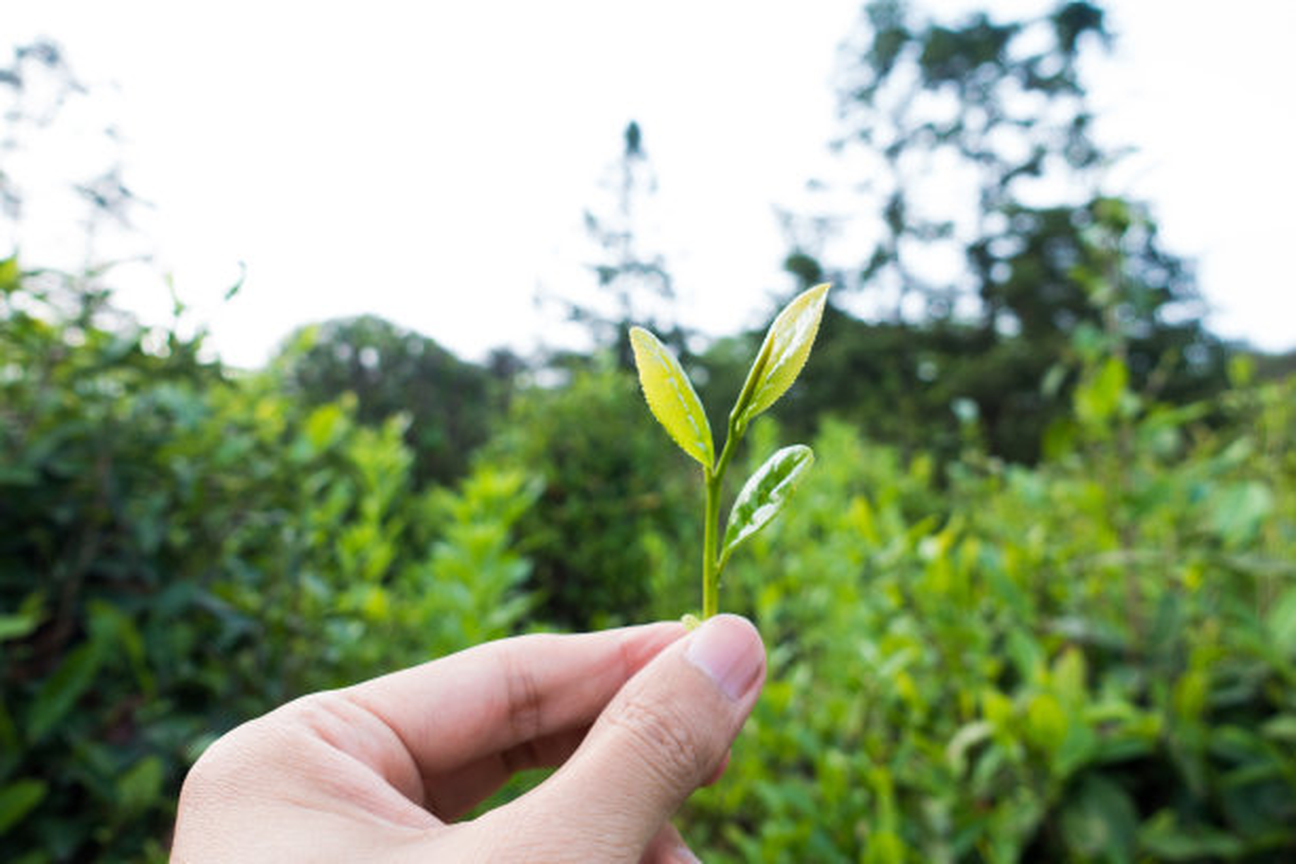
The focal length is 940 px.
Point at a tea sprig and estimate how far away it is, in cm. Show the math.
Position in the image: (748, 407)
Edges: (710, 615), (786, 306)
Size in pixels = √((786 - 710)² + (615 - 306)²) = 318 px
Physical size ≈ 6.2 cm
Depth = focal length × physical size / size in pixels = 940 × 6.2 / 318 = 18.3 cm
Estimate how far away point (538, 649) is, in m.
0.263
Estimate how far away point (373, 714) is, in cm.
23.7
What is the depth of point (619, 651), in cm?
26.5
